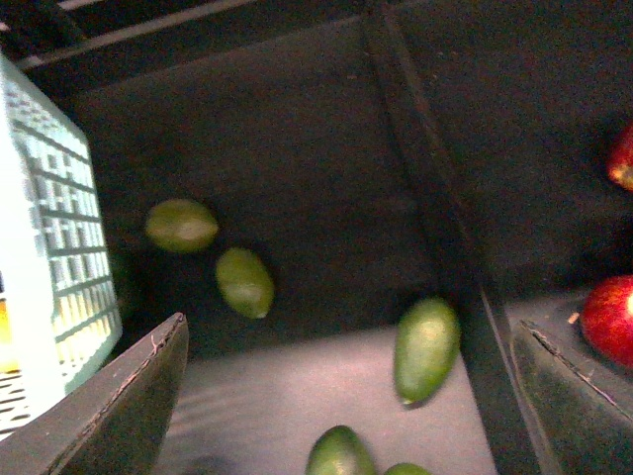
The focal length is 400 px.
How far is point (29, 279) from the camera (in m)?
0.238
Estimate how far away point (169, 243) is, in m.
0.464
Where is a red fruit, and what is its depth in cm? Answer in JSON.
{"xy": [607, 312], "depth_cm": 36.3}
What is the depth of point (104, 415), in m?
0.066
